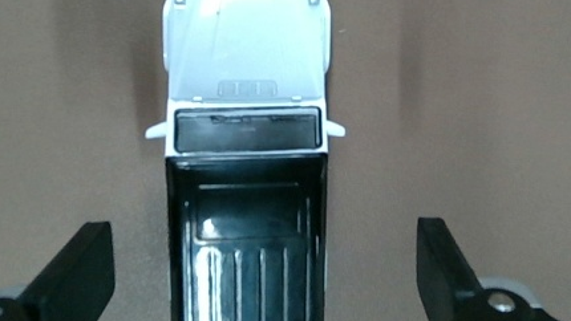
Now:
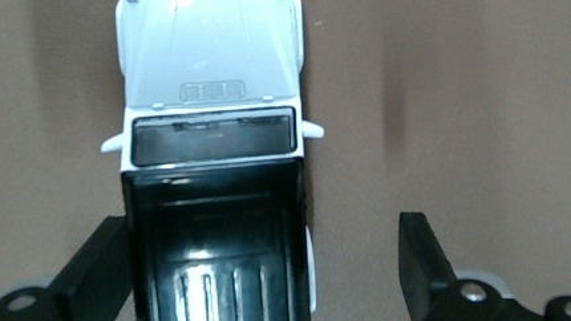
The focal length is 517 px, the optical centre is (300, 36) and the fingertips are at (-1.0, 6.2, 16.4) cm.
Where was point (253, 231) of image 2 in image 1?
[279, 216]
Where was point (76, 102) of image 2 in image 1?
[118, 89]
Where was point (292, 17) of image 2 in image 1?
[322, 26]
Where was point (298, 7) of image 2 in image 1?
[327, 17]
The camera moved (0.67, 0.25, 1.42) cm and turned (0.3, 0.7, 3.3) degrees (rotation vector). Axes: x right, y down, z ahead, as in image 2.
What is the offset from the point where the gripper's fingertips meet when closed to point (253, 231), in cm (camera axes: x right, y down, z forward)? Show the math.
Match in image 1: (279, 216)
Lens distortion: small
Corrected for the turn = (279, 216) rotated by (-0.3, -0.7, -3.3) degrees = (283, 220)
Parallax in x = 283 - 253 = 30 px
Pixels from centre = 283 - 300 = -17 px
Depth = (focal length * move right - pixels from centre * move ahead) / parallax = (517 * 0.67 - (-17) * 1.42) / 30 = (346.39 - (-24.14)) / 30 = 370.53 / 30 = 12.4 cm
Right of the camera = (x - centre x) * depth / focal length = (253 - 300) * 12.4 / 517 = -1.1 cm
Down from the camera = (y - centre y) * depth / focal length = (231 - 36) * 12.4 / 517 = 4.7 cm
From the fingertips = (right, down, depth) - fingertips = (-1.1, 4.7, 12.4) - (-1.0, 6.2, 16.4) = (-0.1, -1.5, -4.0) cm
Between the fingers? no
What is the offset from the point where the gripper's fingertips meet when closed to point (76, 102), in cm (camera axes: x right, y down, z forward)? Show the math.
Match in image 1: (118, 89)
Lens distortion: small
Corrected for the turn = (118, 89) rotated by (-0.3, -0.7, -3.3) degrees = (114, 103)
Parallax in x = 114 - 76 = 38 px
Pixels from centre = 114 - 300 = -186 px
Depth = (focal length * move right - pixels from centre * move ahead) / parallax = (517 * 0.67 - (-186) * 1.42) / 38 = (346.39 - (-264.12)) / 38 = 610.51 / 38 = 16.1 cm
Right of the camera = (x - centre x) * depth / focal length = (76 - 300) * 16.1 / 517 = -7.0 cm
Down from the camera = (y - centre y) * depth / focal length = (102 - 36) * 16.1 / 517 = 2.1 cm
From the fingertips = (right, down, depth) - fingertips = (-7.0, 2.1, 16.1) - (-1.0, 6.2, 16.4) = (-6.0, -4.1, -0.3) cm
Between the fingers? no
